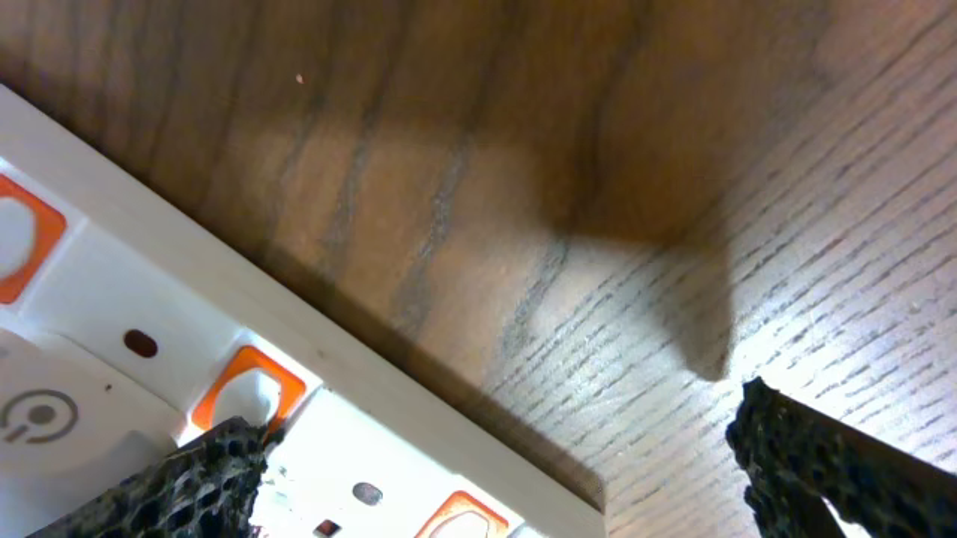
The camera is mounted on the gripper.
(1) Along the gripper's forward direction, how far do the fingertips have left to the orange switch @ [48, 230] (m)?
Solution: 0.011 m
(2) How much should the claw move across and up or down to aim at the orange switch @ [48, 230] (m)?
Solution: left: 0.078 m / up: 0.040 m
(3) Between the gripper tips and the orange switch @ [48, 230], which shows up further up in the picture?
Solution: the orange switch @ [48, 230]
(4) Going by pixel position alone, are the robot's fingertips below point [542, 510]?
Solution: no
